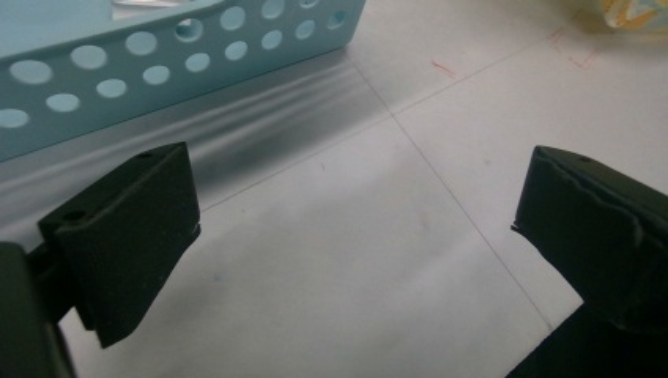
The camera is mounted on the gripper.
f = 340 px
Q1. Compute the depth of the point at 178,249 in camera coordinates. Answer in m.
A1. 0.080

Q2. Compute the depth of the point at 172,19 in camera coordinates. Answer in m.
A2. 0.102

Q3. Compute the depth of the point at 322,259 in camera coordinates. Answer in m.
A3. 0.128

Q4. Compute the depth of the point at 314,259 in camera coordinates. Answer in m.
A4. 0.128

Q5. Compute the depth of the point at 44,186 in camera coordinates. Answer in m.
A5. 0.122

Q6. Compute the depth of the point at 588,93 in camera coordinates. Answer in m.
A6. 0.184

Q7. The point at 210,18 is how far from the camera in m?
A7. 0.109

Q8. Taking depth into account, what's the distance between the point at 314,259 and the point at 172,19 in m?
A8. 0.091

